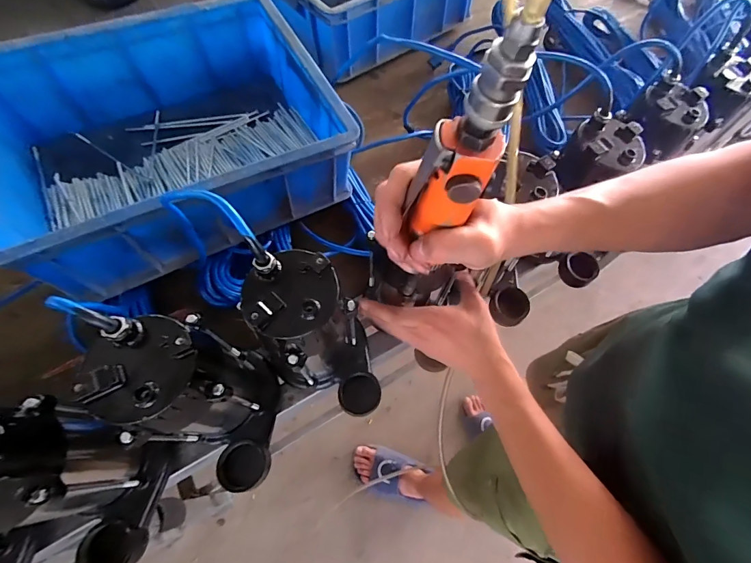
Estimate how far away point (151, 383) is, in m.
0.339
